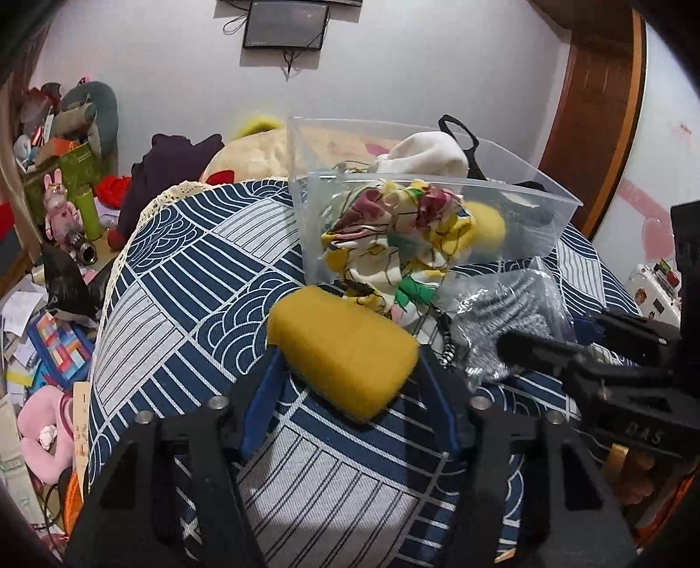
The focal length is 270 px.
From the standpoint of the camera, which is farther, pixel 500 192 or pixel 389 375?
pixel 500 192

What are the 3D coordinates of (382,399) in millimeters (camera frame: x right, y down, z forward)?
(12, 44, 95)

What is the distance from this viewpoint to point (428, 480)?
9.2cm

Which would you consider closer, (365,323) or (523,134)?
(365,323)

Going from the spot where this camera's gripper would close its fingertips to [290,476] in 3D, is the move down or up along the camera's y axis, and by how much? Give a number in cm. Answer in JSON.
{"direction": "down", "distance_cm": 4.9}

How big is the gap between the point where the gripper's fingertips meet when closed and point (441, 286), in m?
0.061

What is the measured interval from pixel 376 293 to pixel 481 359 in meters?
0.067

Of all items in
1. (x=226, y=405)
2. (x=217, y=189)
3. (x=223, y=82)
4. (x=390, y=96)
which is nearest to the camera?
(x=226, y=405)

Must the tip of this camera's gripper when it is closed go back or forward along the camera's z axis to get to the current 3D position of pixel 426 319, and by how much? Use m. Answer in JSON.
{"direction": "forward", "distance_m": 0.027}

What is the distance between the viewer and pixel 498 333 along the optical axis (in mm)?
129

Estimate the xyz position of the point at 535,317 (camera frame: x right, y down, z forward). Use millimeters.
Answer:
(111, 21, 132)

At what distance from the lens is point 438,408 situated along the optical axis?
7.9cm

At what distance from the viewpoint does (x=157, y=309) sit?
0.139m

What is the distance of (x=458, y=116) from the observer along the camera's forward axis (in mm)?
1427

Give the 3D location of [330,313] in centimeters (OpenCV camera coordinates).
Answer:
(-0.8, 1.3, 11.5)

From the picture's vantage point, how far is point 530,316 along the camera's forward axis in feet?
0.435

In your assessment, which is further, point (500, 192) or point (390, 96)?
point (390, 96)

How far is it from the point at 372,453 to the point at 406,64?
5.611 ft

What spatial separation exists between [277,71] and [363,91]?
489 mm

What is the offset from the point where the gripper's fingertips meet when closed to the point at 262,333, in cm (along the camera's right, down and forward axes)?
(-4.8, -0.7, 1.1)

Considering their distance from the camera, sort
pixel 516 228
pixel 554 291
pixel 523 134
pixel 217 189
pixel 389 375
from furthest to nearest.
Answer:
pixel 523 134, pixel 217 189, pixel 516 228, pixel 554 291, pixel 389 375

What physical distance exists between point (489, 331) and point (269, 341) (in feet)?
0.372

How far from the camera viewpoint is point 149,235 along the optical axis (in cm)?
19.4

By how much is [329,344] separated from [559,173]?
93.79 inches

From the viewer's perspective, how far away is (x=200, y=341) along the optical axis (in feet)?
0.430

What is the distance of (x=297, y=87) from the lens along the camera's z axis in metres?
1.129

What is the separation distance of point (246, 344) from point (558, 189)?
0.304 meters
